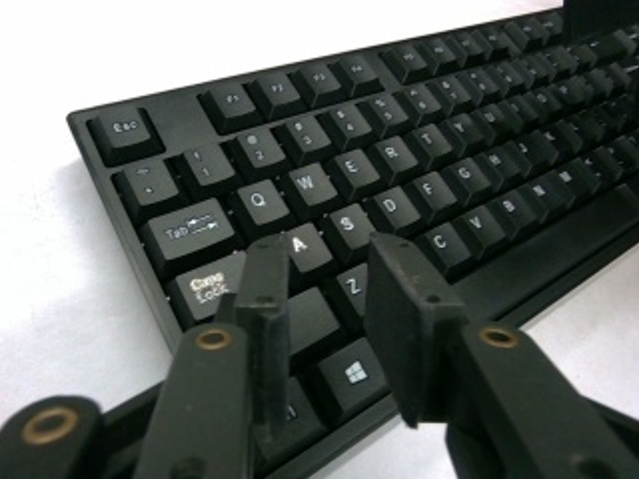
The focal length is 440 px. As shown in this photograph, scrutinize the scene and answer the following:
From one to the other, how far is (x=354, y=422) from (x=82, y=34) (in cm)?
18.2

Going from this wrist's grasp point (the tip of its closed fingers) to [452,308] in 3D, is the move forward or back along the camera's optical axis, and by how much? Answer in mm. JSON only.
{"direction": "back", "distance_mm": 40}

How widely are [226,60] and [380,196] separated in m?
0.099

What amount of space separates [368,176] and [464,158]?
0.164 feet

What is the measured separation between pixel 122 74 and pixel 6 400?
126 millimetres

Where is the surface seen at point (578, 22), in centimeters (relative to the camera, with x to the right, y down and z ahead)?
(9.9, -8.3, 17.1)

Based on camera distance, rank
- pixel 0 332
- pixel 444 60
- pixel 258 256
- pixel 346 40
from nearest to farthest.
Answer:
pixel 258 256
pixel 0 332
pixel 444 60
pixel 346 40

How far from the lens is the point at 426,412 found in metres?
0.076

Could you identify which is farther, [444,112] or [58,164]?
[444,112]

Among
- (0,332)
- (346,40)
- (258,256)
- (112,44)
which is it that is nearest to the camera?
(258,256)

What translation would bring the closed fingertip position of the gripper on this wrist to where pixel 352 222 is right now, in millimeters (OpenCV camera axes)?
(8, -13, 28)

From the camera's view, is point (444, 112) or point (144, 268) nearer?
point (144, 268)

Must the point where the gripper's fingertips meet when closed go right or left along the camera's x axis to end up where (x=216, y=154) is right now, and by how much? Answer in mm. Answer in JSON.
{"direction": "left", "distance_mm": 36}

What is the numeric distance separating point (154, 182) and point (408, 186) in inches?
3.45

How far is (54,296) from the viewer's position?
0.124 metres

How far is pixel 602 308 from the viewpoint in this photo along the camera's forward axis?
0.185 meters

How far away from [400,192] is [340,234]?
0.030 metres

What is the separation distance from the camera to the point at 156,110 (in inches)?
5.65

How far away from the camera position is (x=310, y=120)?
156 millimetres

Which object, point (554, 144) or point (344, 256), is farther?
point (554, 144)

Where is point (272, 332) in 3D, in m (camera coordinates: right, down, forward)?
(-0.008, 0.016, 0.073)

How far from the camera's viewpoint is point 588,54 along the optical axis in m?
0.237

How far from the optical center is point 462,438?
7.0 centimetres

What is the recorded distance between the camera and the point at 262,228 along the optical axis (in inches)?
5.22

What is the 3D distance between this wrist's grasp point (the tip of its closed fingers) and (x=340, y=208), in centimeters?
3.9

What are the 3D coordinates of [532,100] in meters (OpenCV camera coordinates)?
(0.097, -0.064, 0.204)

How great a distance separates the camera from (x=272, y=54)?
0.661 ft
